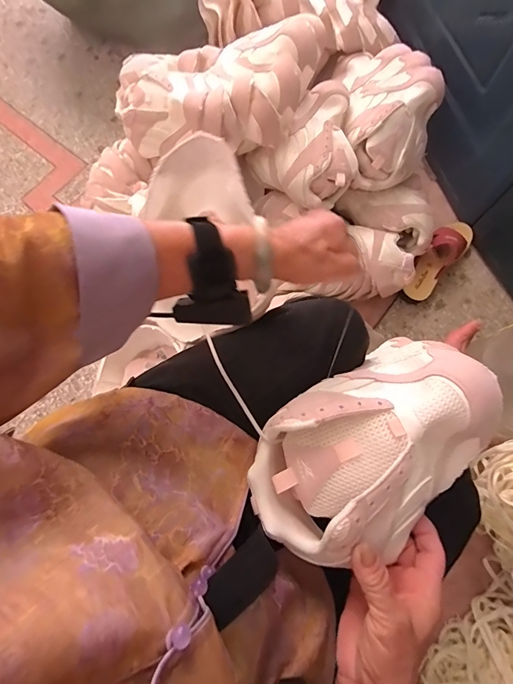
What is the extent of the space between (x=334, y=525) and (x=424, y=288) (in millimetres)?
663

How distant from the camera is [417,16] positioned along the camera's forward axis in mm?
778

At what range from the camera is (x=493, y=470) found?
1.921ft

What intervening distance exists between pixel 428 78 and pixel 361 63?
0.499 ft

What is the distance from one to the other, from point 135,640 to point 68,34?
1.442 metres

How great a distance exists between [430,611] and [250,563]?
0.457ft

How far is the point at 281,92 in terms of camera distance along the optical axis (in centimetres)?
60.4

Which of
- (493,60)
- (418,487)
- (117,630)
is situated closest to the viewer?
(117,630)

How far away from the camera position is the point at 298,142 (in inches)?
25.96

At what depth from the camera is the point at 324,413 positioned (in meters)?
0.319

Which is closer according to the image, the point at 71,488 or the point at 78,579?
the point at 78,579

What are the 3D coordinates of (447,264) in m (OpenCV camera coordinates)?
(0.434, -0.177, 0.824)

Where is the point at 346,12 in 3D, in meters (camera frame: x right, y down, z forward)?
(0.184, -0.671, 0.728)

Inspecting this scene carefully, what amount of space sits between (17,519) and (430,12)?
1.069 m

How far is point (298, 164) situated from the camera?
0.661 metres

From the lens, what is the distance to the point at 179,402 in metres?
0.363

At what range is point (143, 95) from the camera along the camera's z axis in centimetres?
66.7

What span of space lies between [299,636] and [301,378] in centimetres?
21.5

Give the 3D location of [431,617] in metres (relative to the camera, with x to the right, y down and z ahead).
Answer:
(0.129, 0.203, 0.276)

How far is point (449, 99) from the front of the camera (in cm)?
78.7

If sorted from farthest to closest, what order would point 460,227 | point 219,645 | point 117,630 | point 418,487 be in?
point 460,227, point 418,487, point 219,645, point 117,630

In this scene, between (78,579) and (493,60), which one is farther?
(493,60)
